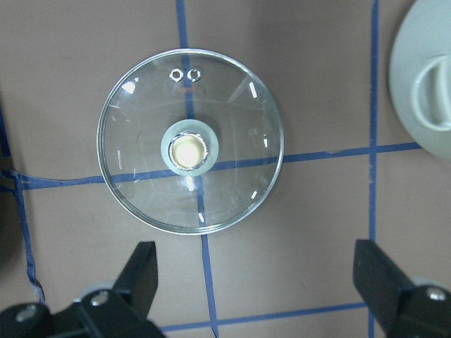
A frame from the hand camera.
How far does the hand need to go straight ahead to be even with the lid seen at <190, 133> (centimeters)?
21.8
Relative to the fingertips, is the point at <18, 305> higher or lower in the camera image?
lower
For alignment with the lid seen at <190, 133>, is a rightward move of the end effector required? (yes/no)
no
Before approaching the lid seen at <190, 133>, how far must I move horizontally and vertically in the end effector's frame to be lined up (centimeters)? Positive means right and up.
-6.2, 3.3
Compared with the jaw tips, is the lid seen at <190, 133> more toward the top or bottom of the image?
top
